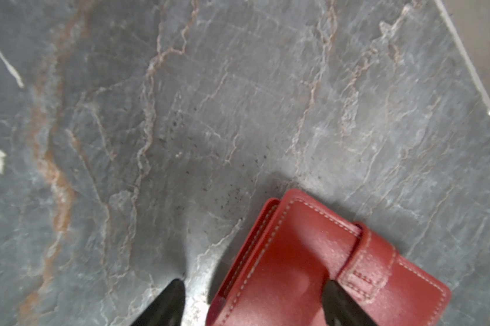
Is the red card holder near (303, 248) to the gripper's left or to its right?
right
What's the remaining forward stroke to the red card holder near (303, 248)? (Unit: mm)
about 5 mm
